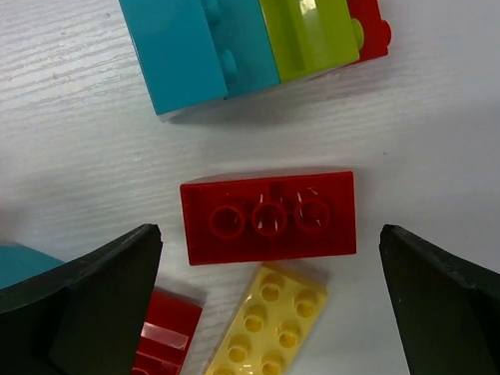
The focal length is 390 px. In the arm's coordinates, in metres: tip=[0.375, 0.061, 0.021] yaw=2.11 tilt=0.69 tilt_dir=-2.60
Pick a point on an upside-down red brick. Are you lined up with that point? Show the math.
Upside-down red brick: pixel (269, 217)
Where the gripper would land if lowered vertically: (268, 233)
Error right in the image: about 0.001 m
Error up in the image: about 0.007 m
Image right, in the arm's axes = (cos(yaw), sin(yaw)) = (cos(2.11), sin(2.11)) = (-0.513, 0.858)
Image up, in the arm's axes = (-sin(yaw), cos(yaw)) = (-0.858, -0.513)
Move = error right * image right + error up * image up = 0.001 * (-0.513, 0.858) + 0.007 * (-0.858, -0.513) = (-0.007, -0.003) m
New position = tip + move = (0.375, 0.061) + (-0.007, -0.003) = (0.368, 0.058) m
Distance to move = sqrt((-0.007)^2 + (-0.003)^2) = 0.008 m
Lined up (within 0.02 m)? 0.008 < 0.02, so yes
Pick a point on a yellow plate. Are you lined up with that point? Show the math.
Yellow plate: pixel (256, 350)
Where the gripper would land if lowered vertically: (268, 233)
Error right in the image: about -0.006 m
Error up in the image: about -0.056 m
Image right, in the arm's axes = (cos(yaw), sin(yaw)) = (cos(2.11), sin(2.11)) = (-0.513, 0.858)
Image up, in the arm's axes = (-sin(yaw), cos(yaw)) = (-0.858, -0.513)
Move = error right * image right + error up * image up = -0.006 * (-0.513, 0.858) + (-0.056) * (-0.858, -0.513) = (0.051, 0.024) m
New position = tip + move = (0.375, 0.061) + (0.051, 0.024) = (0.426, 0.085) m
Distance to move = sqrt(0.051^2 + 0.024^2) = 0.056 m
Lined up (within 0.02 m)? 0.056 >= 0.02, so no
